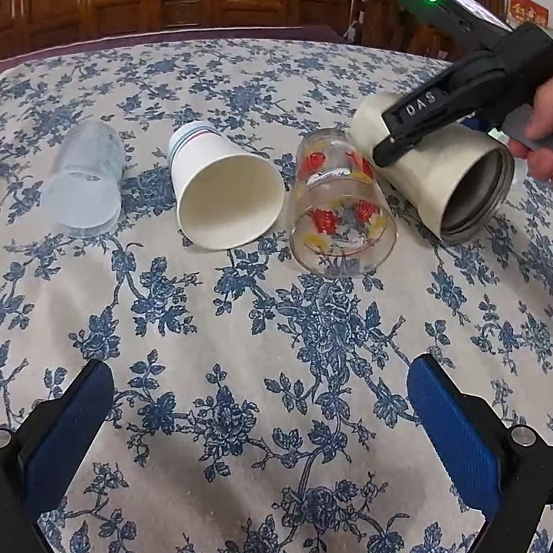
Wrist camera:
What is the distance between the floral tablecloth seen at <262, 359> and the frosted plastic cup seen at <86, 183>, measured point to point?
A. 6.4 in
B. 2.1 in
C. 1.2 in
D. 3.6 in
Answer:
A.
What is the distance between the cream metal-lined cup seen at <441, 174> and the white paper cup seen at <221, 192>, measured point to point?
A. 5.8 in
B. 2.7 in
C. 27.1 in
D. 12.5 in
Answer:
A.
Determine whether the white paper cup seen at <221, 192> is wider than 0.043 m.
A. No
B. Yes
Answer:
B.
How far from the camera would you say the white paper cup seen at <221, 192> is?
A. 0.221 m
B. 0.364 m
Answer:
A.
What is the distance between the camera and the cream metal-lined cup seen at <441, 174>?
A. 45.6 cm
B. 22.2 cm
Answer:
B.
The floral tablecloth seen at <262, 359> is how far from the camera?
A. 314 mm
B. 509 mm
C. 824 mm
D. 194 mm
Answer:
D.
